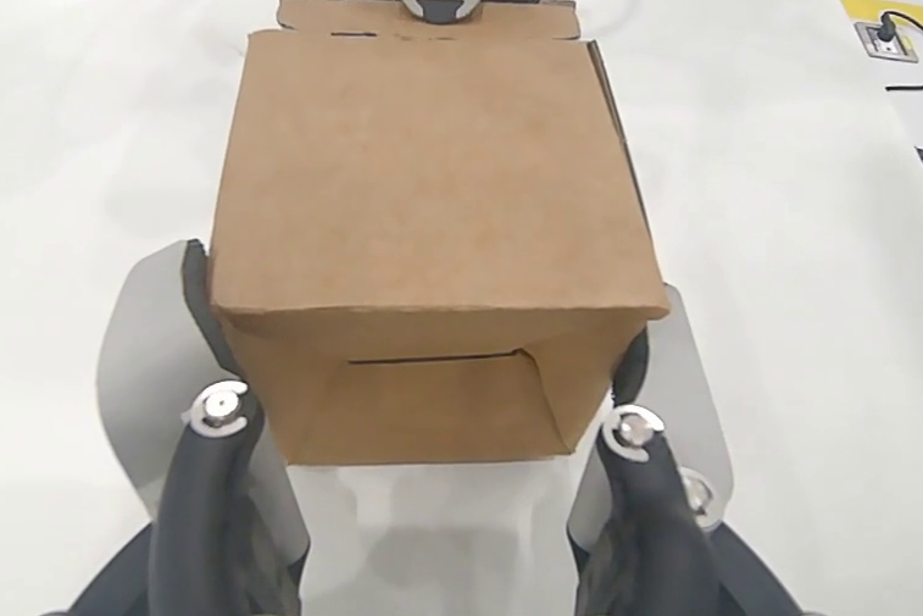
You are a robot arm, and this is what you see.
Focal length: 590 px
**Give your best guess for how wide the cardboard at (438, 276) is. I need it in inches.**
Close to 3.1in.

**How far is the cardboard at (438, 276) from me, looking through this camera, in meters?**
The cardboard at (438, 276) sits about 0.099m away.

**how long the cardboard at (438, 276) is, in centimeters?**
Roughly 11.2cm at its longest.

